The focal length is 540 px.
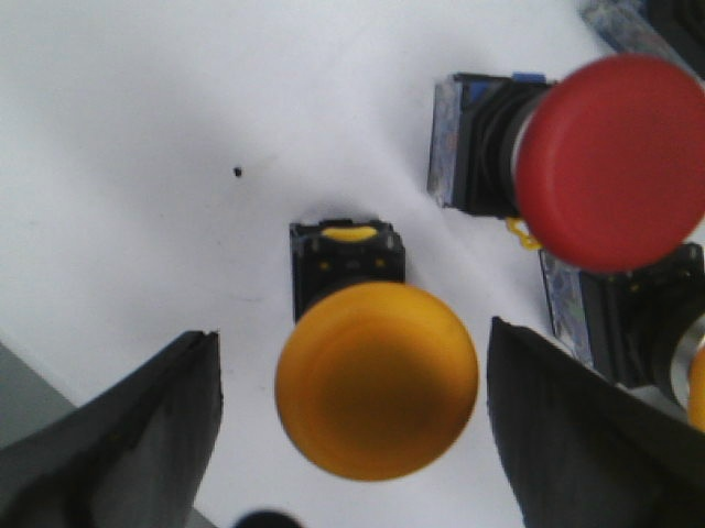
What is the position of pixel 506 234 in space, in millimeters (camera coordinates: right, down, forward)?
(50, -2, 178)

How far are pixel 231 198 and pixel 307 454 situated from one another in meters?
0.086

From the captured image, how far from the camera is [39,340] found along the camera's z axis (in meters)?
0.164

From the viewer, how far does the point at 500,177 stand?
12.8 centimetres

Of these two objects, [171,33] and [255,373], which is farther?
[255,373]

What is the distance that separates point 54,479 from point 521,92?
11.9cm

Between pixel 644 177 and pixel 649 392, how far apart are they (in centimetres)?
13.4

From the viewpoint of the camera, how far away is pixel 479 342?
18.5 centimetres

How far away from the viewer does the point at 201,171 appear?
159mm

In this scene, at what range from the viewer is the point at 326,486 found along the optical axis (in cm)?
18.9

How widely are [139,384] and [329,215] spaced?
0.293 feet

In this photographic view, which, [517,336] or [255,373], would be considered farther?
[255,373]

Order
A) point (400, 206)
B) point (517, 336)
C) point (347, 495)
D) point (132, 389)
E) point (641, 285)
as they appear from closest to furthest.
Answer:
point (132, 389)
point (517, 336)
point (641, 285)
point (400, 206)
point (347, 495)

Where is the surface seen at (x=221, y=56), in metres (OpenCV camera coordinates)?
(-0.037, -0.052, 0.153)

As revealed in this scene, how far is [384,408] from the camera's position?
9.9 centimetres

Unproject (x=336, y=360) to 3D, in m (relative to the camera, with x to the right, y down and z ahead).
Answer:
(-0.003, 0.021, 0.096)

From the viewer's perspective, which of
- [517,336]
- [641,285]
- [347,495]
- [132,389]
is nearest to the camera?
[132,389]

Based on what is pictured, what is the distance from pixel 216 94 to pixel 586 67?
0.101 m

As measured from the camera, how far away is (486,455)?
195 mm

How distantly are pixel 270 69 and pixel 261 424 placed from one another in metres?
0.113

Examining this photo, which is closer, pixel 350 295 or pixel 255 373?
pixel 350 295

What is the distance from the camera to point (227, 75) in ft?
0.507

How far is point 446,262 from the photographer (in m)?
0.177
